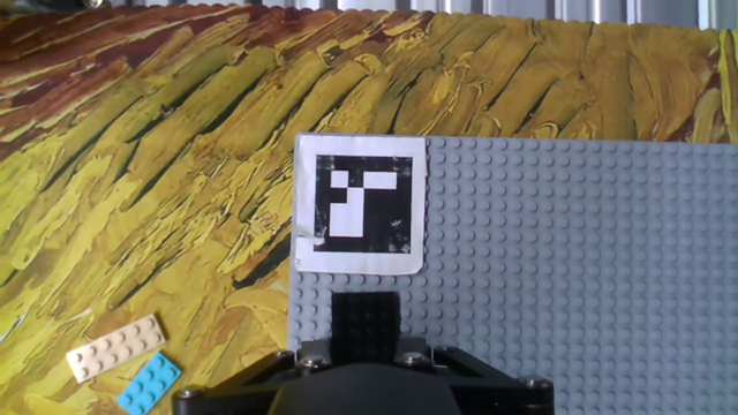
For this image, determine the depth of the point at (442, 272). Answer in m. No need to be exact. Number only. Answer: 0.27
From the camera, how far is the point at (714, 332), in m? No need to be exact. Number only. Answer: 0.27
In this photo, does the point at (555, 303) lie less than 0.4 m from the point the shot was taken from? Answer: Yep.
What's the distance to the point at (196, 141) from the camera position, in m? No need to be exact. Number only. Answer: 0.27
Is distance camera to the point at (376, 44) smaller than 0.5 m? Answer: Yep.
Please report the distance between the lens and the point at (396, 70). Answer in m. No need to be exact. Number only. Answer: 0.27
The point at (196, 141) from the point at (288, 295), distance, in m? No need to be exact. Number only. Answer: 0.09
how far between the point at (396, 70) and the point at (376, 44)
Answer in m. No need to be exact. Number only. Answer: 0.02
